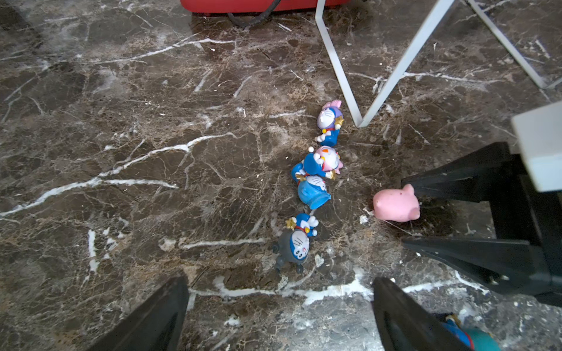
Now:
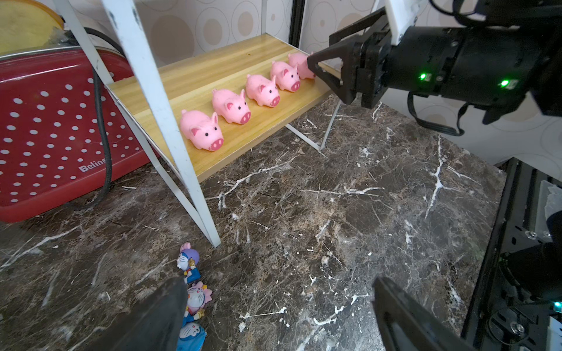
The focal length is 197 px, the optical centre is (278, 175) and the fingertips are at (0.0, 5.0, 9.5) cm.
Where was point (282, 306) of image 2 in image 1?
[417, 231]
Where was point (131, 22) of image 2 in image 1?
out of view
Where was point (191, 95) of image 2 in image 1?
out of view
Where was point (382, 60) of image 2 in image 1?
out of view
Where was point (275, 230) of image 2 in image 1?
[436, 150]
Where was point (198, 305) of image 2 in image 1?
[333, 167]
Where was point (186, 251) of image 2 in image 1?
[335, 108]
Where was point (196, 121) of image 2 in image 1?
out of view
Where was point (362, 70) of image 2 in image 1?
out of view
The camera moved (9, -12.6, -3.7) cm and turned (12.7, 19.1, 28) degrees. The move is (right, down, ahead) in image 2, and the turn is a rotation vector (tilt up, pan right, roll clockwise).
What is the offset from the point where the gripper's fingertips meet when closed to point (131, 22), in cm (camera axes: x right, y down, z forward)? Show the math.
In image 1: out of view, so can't triangulate
Depth by eye ≈ 9.1 cm
Right of the camera ≈ -6.9 cm
Down from the camera ≈ -6.7 cm
Offset = (right, down, depth) - fingertips = (-6.9, -6.7, 9.1) - (0.0, 5.0, 9.5) = (-6.9, -11.7, -0.4) cm
If I closed now, would that point be between the fingertips? no
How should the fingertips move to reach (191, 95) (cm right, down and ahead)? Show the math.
In image 1: out of view, so can't triangulate
Depth by eye ≈ 26.1 cm
Right of the camera ≈ -11.6 cm
Down from the camera ≈ -9.9 cm
Offset = (right, down, depth) - fingertips = (-11.6, -9.9, 26.1) - (0.0, 5.0, 9.5) = (-11.6, -14.9, 16.6) cm
If I closed now, would that point be between the fingertips? no
